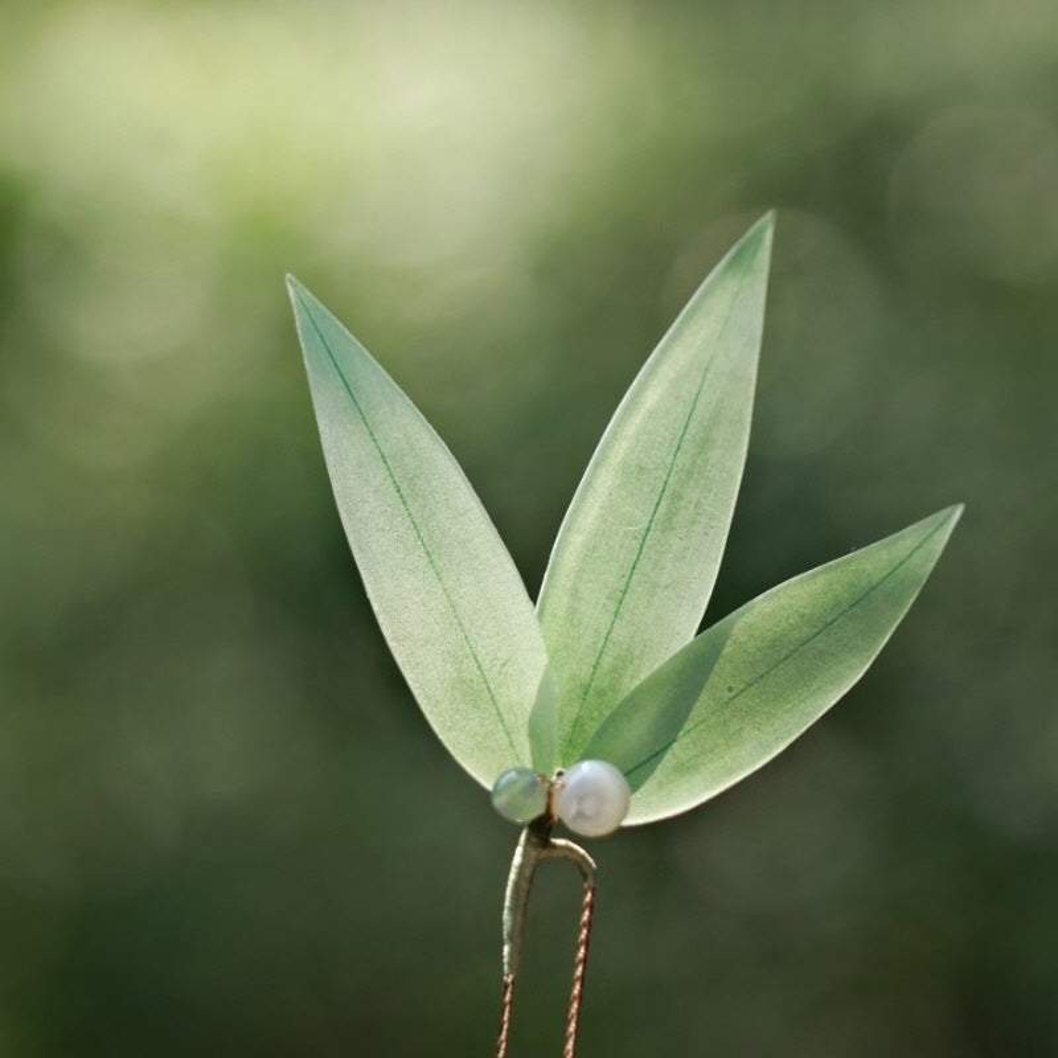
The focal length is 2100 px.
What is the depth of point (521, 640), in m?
0.204
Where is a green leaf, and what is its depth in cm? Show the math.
Pixel: (657, 500)
Endpoints: (562, 758), (769, 214)
Span in pixels = sqrt((769 - 562)**2 + (758 - 214)**2) = 582 px
Actual span ~ 5.7 cm
Distance = focal length * actual span / span in pixels = 2100 * 5.7 / 582 = 20.6 cm
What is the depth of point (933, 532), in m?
0.206
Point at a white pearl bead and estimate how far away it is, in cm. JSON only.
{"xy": [593, 798], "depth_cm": 19.5}
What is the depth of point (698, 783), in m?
0.206
